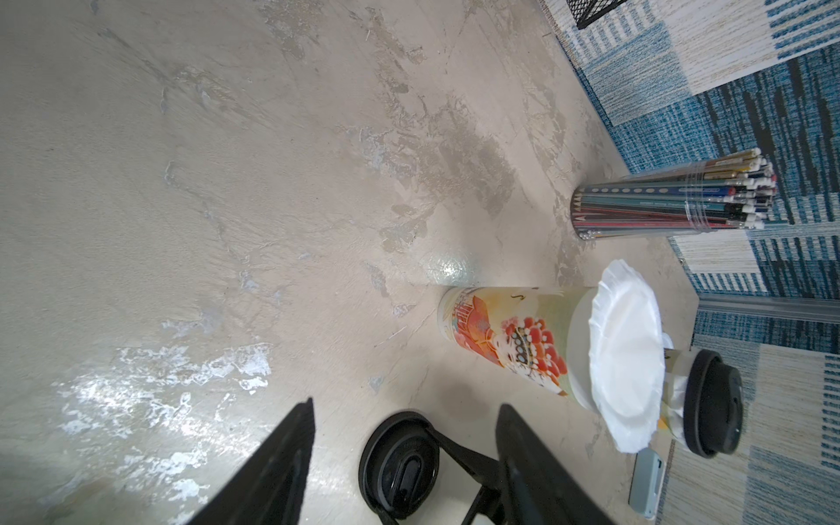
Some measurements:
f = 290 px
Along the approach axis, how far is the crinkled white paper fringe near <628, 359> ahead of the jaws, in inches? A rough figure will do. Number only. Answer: 3
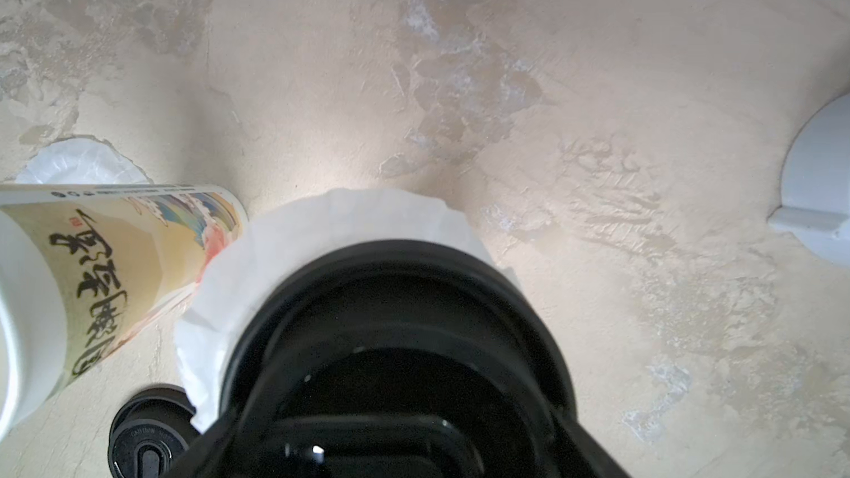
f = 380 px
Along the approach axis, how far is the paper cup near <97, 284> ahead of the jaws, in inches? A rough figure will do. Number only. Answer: 2
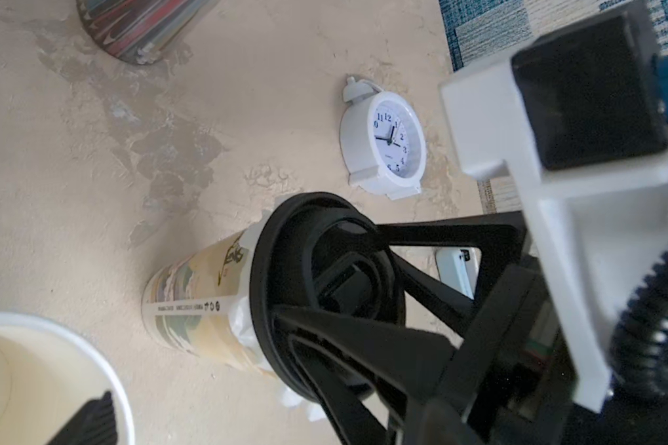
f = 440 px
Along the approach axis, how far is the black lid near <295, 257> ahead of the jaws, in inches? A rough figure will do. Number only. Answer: 4
